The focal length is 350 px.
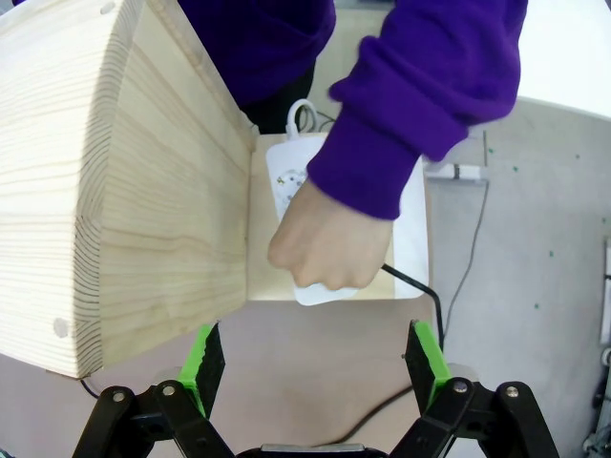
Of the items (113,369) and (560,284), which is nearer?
(113,369)

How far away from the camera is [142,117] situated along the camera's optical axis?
14.7cm

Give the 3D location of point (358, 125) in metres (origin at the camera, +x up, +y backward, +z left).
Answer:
(0.074, -0.222, -0.035)

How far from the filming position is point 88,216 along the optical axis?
0.367ft

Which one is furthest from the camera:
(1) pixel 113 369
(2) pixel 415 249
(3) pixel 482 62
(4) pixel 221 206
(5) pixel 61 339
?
(1) pixel 113 369

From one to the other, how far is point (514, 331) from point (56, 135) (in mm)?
1557

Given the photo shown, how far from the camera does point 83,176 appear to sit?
107 millimetres

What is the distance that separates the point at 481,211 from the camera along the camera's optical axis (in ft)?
4.232

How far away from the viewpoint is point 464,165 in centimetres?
128.7

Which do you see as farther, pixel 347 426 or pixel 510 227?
pixel 510 227

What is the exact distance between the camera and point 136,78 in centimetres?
13.5

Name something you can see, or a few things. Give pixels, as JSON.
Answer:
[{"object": "cable", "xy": [409, 280]}]

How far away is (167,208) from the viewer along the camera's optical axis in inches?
7.25

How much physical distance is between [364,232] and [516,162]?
1.397m

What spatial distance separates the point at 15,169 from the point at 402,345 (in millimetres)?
435

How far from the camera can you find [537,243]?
49.70 inches

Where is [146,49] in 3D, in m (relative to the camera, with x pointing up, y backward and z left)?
(0.091, -0.138, 0.078)

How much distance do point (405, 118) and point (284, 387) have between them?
1.190 ft
